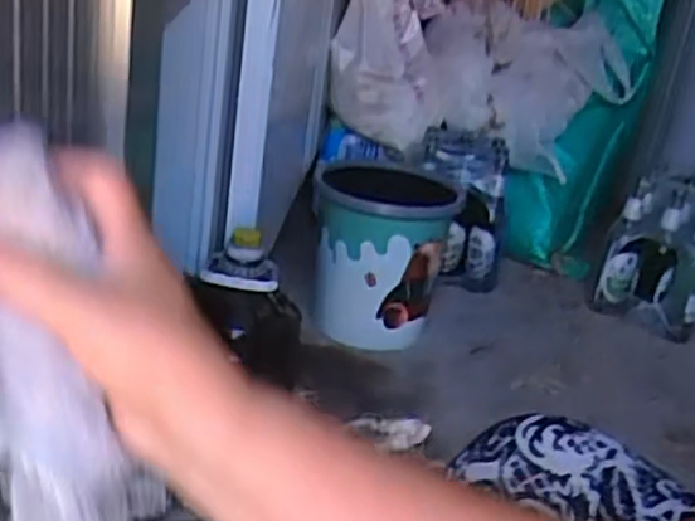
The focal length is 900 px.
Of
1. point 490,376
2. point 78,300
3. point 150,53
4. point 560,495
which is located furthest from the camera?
point 490,376

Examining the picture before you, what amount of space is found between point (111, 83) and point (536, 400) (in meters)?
1.078

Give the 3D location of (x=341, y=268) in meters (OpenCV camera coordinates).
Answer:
(-0.011, 0.014, 1.495)

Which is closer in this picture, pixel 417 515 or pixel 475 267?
pixel 417 515

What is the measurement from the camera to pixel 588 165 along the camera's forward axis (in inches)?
73.72

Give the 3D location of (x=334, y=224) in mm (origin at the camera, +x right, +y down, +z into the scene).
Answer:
(-23, -59, 1470)

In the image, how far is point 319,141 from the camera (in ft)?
6.648

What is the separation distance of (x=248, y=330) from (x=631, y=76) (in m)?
1.205

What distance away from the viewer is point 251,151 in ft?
4.283

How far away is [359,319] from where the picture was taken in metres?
1.511

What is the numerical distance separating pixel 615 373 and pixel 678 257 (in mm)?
272

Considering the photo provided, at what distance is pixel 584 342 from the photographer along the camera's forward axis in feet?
5.280

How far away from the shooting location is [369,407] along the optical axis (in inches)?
53.42

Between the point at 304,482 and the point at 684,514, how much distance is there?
0.727ft

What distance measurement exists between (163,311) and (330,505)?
0.318ft

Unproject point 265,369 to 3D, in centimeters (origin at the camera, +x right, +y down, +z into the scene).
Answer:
(-10.3, 13.5, 111.3)

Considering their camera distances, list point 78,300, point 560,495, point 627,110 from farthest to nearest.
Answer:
point 627,110 > point 560,495 > point 78,300

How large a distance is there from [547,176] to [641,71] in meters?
0.348

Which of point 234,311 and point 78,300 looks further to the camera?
point 234,311

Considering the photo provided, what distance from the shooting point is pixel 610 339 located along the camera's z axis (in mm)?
1652

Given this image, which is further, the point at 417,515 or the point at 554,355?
the point at 554,355

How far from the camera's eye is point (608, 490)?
46.4cm

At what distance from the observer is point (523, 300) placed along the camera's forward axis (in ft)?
5.859
